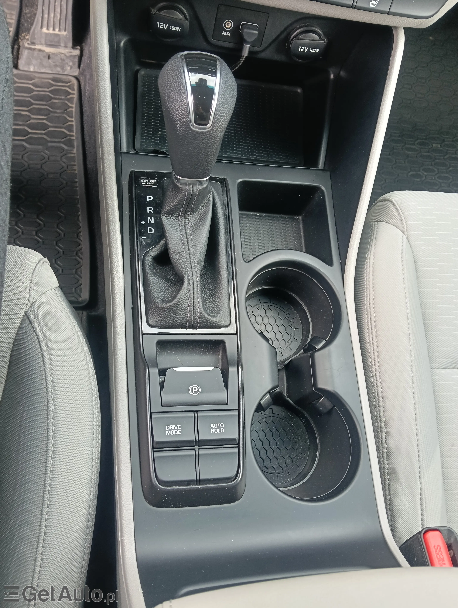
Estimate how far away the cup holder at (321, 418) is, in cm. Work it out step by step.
Endpoints: (280, 263), (314, 500)
Actual size ≈ 21.0 cm
Size in pixels = √((314 - 280)² + (500 - 263)²) = 239 px
Focal length ≈ 470 px
Distance = focal length · actual size / size in pixels = 470 · 21.0 / 239 = 41.3 cm
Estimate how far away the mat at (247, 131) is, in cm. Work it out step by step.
Endpoints: (136, 109), (302, 126)
Actual size ≈ 16.9 cm
Size in pixels = √((302 - 136)² + (126 - 109)²) = 167 px
Distance = focal length · actual size / size in pixels = 470 · 16.9 / 167 = 47.6 cm
